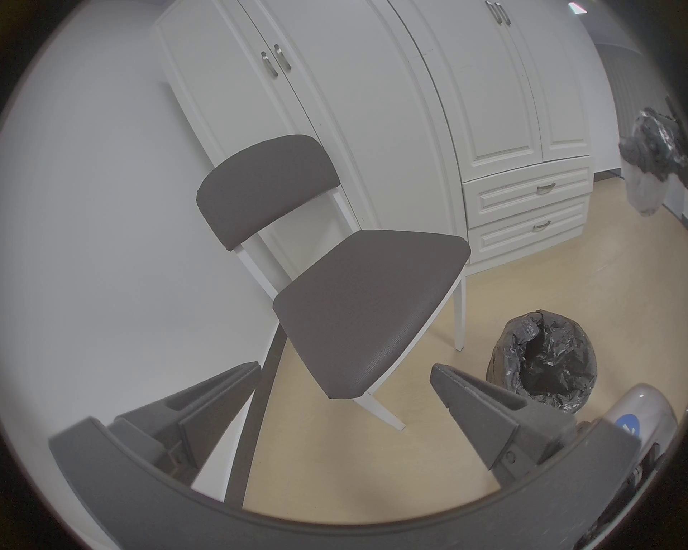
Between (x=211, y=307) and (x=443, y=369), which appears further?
(x=211, y=307)

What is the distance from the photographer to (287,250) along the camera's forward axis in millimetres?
765

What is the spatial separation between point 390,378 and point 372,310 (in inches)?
17.80

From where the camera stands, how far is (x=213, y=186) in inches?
14.20

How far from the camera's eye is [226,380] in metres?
0.07

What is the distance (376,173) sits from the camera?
1.835 feet

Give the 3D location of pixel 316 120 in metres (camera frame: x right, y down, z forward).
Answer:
(-0.084, -0.480, 0.466)

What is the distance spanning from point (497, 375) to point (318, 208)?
714 mm

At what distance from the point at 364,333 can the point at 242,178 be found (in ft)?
1.47

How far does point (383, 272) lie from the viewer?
14.60 inches

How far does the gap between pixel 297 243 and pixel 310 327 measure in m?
0.48

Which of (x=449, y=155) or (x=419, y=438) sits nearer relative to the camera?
(x=419, y=438)

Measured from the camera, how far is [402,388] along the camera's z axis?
1.824 ft

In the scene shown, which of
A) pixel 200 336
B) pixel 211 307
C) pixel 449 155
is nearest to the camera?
pixel 449 155

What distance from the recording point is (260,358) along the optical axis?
2.584ft

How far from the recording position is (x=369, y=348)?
248 millimetres

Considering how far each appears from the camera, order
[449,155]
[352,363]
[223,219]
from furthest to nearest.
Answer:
[449,155], [223,219], [352,363]

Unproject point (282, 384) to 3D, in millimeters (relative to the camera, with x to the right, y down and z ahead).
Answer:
(-285, 508, 765)

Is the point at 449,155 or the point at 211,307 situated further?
the point at 211,307

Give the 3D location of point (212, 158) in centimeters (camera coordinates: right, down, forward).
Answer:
(-49.2, -44.1, 53.7)

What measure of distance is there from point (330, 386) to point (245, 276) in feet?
2.67

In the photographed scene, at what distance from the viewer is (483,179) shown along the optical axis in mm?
508

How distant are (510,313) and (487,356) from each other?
0.688 feet
